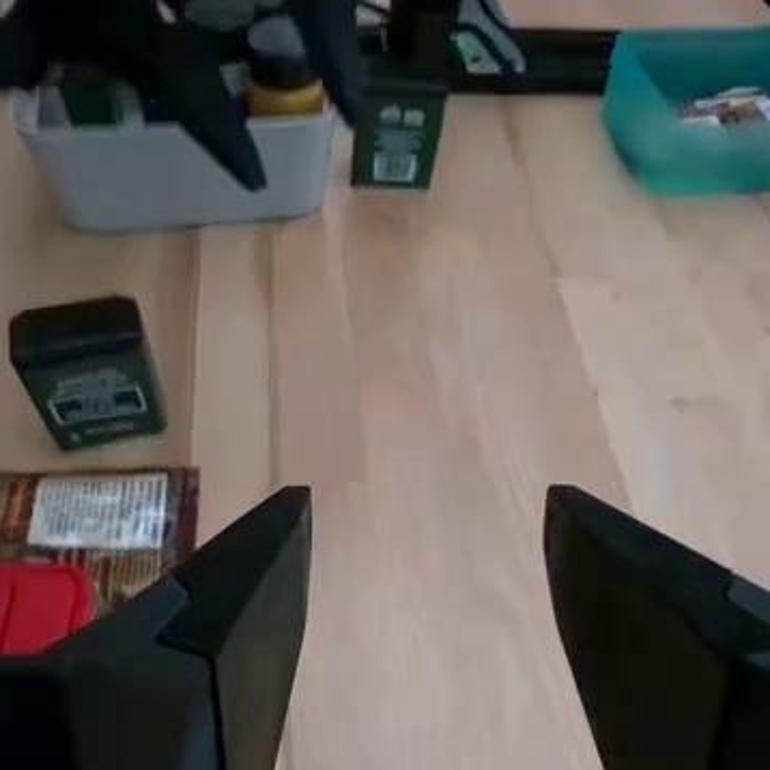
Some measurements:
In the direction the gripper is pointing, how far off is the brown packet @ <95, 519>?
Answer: I'd say 0.199 m.
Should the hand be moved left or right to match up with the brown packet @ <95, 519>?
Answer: Left, I think.
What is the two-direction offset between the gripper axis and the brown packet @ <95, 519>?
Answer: Go 0.142 m left and 0.122 m down.
